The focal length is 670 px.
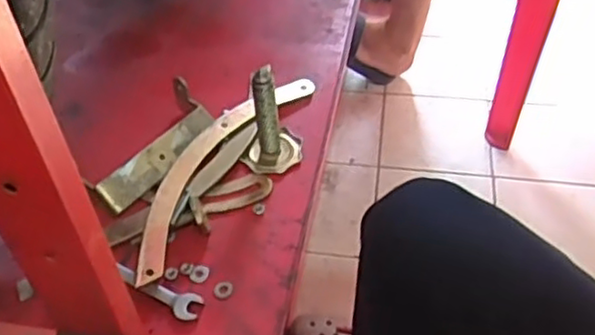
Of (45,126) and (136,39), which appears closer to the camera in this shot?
(45,126)

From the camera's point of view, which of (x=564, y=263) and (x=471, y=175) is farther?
(x=471, y=175)

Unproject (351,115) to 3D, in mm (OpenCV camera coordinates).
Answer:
(107, -106, 1349)

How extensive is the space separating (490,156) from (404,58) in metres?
0.260

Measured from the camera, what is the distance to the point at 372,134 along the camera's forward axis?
1.307 metres

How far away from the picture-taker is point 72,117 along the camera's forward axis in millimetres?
658

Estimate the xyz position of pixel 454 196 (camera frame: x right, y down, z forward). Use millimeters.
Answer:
(117, 21, 509)

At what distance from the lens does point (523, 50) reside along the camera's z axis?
1163 millimetres

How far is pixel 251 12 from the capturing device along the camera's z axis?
746 mm

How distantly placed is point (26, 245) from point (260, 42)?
1.483 feet

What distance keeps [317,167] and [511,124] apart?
0.758 m

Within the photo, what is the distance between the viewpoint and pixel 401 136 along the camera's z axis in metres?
1.305

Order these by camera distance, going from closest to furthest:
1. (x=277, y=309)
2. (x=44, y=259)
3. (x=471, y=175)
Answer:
(x=44, y=259), (x=277, y=309), (x=471, y=175)

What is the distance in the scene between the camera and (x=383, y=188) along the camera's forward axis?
1224 mm

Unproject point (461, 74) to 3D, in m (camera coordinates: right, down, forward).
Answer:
(0.446, -0.256, 1.842)

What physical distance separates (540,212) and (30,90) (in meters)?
1.066

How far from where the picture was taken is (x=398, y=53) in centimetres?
134.8

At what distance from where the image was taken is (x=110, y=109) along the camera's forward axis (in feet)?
2.185

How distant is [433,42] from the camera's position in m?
1.741

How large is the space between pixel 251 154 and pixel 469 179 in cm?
71.3

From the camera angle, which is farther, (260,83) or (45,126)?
(260,83)

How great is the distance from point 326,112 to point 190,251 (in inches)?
7.74

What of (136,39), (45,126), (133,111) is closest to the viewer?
(45,126)
